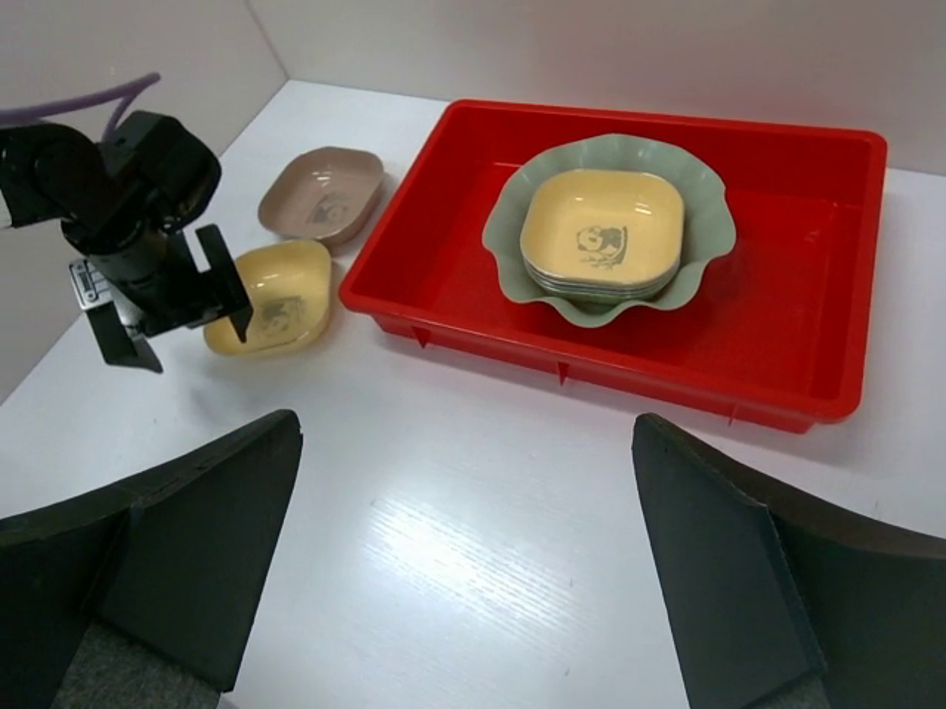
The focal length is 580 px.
Would rotating the camera to the right push the bin @ column 798, row 333 further from the centre of view?
(a) yes
(b) no
(b) no

After spinning the image half a turn, is the loose yellow dish @ column 283, row 282 on the left-hand side?
(a) yes
(b) no
(b) no

